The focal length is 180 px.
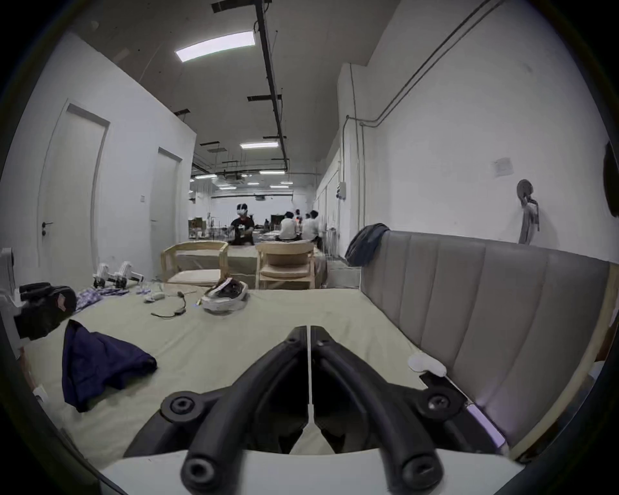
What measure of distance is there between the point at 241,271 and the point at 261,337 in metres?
1.610

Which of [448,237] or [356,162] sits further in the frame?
[356,162]

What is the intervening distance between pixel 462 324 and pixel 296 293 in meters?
0.851

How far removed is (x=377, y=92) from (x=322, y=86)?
2.190m

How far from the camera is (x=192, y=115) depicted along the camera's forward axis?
480.0 cm

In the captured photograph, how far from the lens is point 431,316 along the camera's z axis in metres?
0.443

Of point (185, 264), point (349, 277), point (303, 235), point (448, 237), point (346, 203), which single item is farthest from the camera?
point (303, 235)

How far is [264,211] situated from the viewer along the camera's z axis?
709.0cm

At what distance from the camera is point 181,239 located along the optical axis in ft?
10.840

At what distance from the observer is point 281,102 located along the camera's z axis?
4.891 meters

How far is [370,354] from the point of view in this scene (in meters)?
0.495

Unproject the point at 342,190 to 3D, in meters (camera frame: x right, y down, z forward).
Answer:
(0.761, -1.311, 4.027)

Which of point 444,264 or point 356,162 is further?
point 356,162

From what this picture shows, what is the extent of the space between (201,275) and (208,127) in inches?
289.91

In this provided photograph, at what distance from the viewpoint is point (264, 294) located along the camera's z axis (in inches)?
39.65

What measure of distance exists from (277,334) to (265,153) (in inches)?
323.30

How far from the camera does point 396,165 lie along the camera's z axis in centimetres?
281.9

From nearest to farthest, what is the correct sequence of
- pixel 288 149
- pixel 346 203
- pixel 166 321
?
1. pixel 166 321
2. pixel 346 203
3. pixel 288 149

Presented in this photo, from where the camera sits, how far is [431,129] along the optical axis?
1.742 meters

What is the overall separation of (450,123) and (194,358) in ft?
9.379

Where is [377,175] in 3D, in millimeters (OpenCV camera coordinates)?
(1458, -1567, 3588)

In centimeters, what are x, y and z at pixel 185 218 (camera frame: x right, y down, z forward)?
(-272.6, -65.2, 342.8)

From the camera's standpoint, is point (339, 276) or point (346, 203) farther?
point (346, 203)
